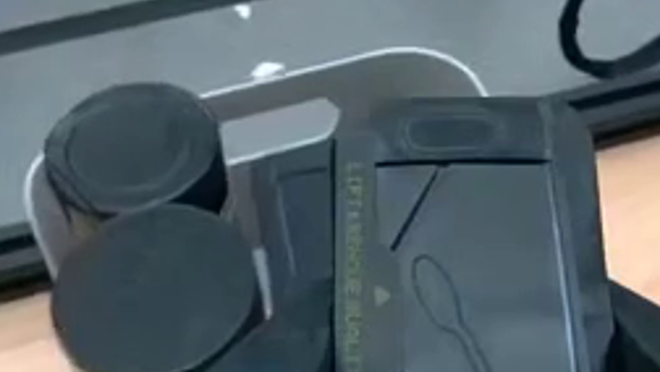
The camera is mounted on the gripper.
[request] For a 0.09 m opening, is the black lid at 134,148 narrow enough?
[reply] yes
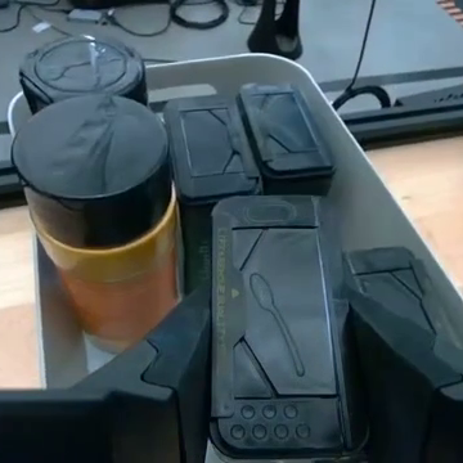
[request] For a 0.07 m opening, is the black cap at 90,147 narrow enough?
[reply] yes
